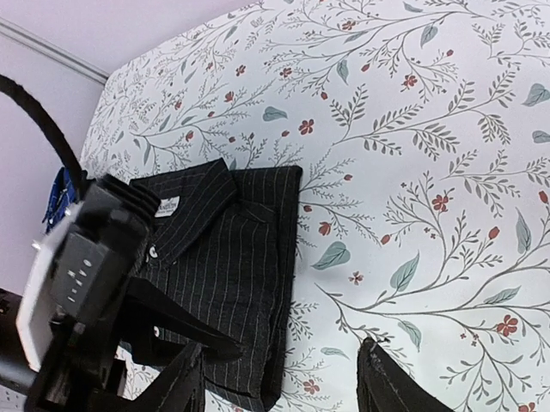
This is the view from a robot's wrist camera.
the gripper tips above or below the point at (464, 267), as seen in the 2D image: below
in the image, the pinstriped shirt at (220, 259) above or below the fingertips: above
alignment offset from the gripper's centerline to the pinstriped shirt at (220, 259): left 0.051 metres; down 0.068 metres
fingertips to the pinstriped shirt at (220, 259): 0.172 metres
